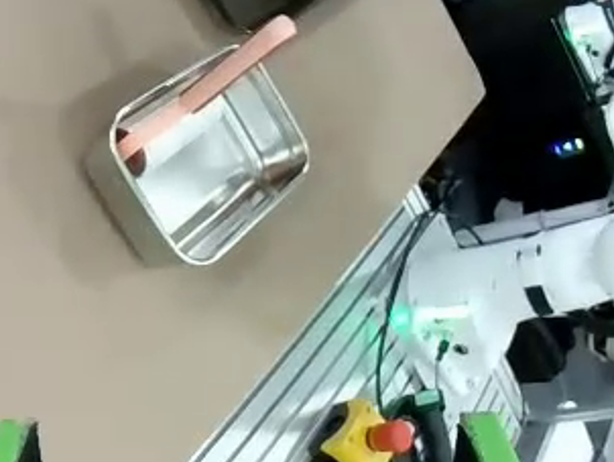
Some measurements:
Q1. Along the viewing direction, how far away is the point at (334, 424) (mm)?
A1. approx. 871mm

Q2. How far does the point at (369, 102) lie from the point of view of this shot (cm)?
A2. approx. 81.2cm

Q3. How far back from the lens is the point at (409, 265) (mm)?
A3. approx. 1040mm

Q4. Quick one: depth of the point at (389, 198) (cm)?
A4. approx. 79.9cm

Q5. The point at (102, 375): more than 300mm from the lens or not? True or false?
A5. true

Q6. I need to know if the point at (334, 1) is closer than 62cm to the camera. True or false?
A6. false

